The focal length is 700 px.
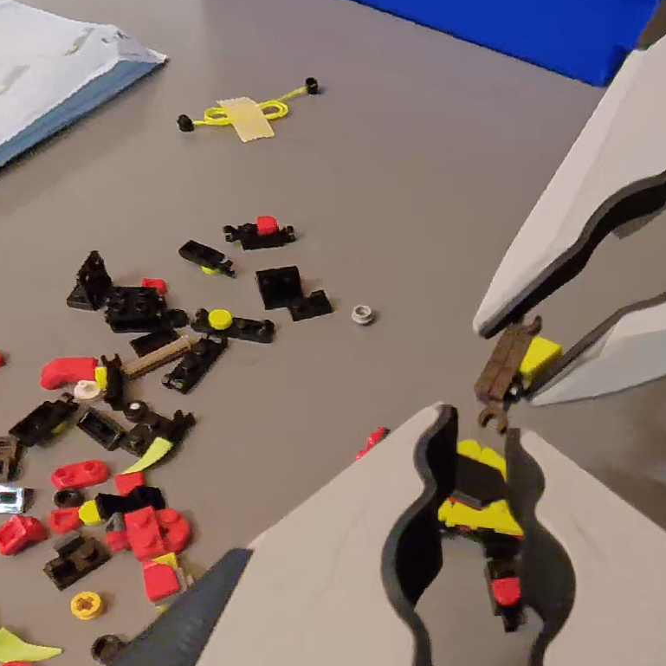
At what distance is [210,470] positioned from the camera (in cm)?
24.1

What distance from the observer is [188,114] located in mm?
387

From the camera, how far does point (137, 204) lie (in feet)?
1.110

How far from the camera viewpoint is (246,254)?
317 mm

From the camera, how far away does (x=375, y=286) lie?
30.1 centimetres

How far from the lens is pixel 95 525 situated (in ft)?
0.748

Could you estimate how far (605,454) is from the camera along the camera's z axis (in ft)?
0.774
